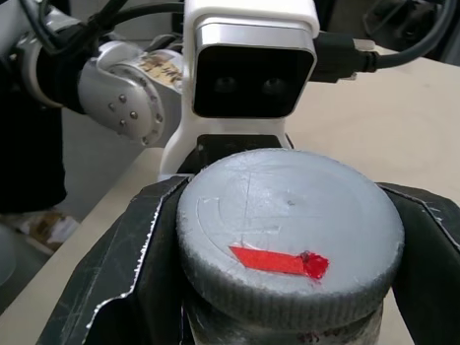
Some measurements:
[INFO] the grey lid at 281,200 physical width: 44 millimeters
